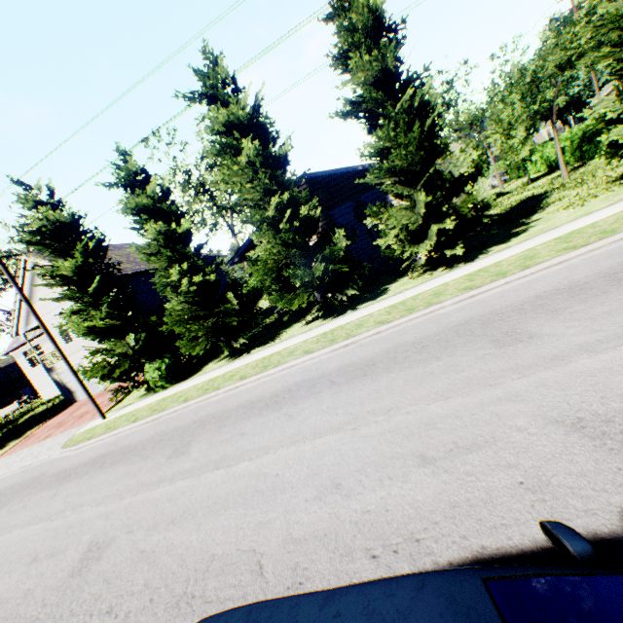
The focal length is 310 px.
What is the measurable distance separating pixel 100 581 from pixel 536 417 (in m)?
6.71

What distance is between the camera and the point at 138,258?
27344 mm

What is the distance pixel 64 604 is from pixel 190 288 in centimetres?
1084

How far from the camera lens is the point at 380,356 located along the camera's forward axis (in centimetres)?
774

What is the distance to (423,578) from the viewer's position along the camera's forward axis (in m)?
1.38

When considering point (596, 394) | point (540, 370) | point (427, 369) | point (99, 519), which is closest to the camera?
point (596, 394)

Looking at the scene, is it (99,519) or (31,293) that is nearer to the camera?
(99,519)

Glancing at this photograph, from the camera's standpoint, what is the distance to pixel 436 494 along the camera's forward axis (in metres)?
3.54

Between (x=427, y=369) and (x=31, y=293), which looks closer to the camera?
(x=427, y=369)

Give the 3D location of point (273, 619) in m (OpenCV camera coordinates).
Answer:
(-0.18, 1.45, 1.46)

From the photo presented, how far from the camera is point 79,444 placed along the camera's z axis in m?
13.3

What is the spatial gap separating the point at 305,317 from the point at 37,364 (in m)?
34.1

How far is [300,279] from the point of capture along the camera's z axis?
12.4 m

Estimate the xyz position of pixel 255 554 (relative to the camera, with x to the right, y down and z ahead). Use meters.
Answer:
(-0.70, 3.05, 3.91)

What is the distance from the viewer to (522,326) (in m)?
6.00

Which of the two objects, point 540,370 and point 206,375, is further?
point 206,375

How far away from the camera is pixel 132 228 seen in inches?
572

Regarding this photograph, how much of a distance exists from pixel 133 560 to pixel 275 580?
291 centimetres

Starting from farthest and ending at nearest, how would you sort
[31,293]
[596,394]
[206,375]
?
[31,293], [206,375], [596,394]

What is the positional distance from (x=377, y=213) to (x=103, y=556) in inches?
495

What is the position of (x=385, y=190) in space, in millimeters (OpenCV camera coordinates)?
(3203, -5213, 13398)

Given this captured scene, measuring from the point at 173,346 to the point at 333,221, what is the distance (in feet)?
35.6

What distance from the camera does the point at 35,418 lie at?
82.1ft
